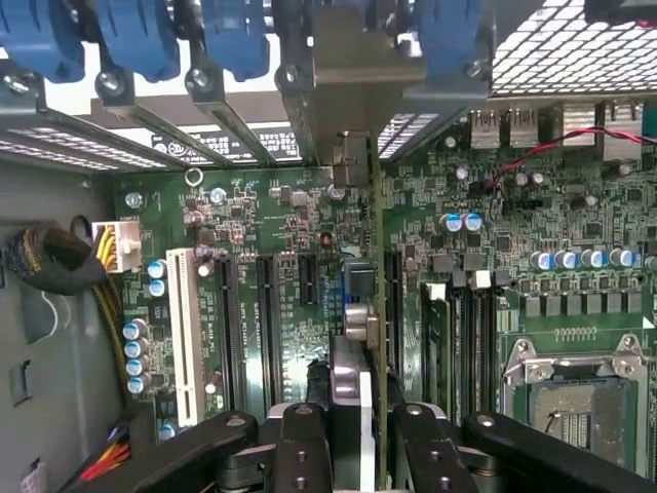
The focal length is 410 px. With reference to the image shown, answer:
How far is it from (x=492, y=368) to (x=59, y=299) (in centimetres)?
19.9

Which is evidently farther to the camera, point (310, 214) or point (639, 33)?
point (310, 214)

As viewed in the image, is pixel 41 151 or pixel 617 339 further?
pixel 617 339

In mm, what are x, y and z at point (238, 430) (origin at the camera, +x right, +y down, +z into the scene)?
(-21, 42, 94)

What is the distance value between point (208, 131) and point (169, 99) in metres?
0.031

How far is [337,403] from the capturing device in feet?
0.360

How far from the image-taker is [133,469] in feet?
0.260

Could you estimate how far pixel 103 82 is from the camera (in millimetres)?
88

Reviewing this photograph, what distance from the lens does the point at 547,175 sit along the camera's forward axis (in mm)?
201

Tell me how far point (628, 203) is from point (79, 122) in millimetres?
239

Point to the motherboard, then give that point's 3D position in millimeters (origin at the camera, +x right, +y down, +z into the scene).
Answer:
[278,298], at (-24, 23, 201)

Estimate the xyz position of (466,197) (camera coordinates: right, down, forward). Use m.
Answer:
(0.069, -0.027, 0.201)

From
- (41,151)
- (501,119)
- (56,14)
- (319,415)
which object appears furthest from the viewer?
(501,119)

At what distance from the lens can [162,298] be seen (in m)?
0.199

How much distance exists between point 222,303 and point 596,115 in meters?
0.191

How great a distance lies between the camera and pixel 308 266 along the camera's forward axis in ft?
0.642

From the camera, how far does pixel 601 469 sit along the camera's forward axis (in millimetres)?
79

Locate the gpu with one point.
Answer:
(377, 309)

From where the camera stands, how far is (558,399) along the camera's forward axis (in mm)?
207
